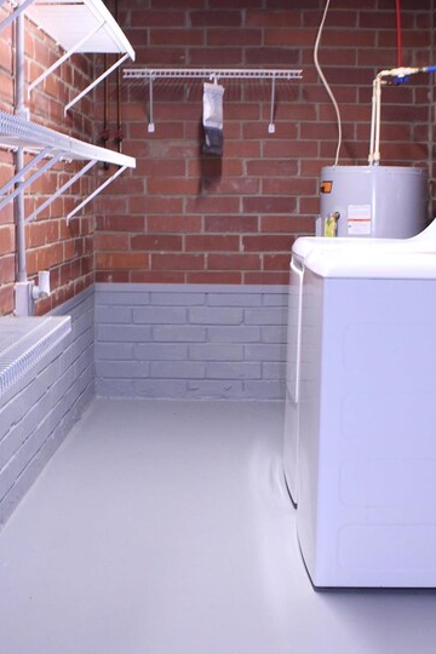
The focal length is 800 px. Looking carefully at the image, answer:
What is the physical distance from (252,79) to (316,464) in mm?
2749

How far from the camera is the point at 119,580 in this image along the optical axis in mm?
2376

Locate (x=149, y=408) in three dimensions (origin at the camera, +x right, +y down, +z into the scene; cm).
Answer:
(-37, 44, 434)

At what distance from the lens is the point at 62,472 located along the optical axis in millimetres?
3260

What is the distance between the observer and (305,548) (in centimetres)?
252

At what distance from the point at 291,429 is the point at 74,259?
5.18 ft

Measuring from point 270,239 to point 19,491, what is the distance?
7.28 feet

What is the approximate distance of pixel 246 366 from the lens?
15.0ft

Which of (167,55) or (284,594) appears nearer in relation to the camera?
(284,594)

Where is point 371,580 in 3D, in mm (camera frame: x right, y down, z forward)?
(438, 725, 2369)

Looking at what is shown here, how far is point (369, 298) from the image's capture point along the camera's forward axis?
2.25 m

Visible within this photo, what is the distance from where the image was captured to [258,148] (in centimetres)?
449

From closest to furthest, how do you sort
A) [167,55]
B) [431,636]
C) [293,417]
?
[431,636] → [293,417] → [167,55]

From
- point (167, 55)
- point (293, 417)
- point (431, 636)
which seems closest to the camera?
point (431, 636)

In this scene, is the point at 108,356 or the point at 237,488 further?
the point at 108,356

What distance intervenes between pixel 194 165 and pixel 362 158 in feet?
3.14

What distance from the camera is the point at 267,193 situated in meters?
4.52

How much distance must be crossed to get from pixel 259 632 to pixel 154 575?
0.41 meters

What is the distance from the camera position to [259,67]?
4412 millimetres

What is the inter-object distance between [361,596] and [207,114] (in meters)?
2.72

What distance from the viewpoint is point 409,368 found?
227 cm

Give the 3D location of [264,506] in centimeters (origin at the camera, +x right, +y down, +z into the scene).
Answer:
(17, 65, 297)

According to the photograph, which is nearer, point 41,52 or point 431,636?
point 431,636
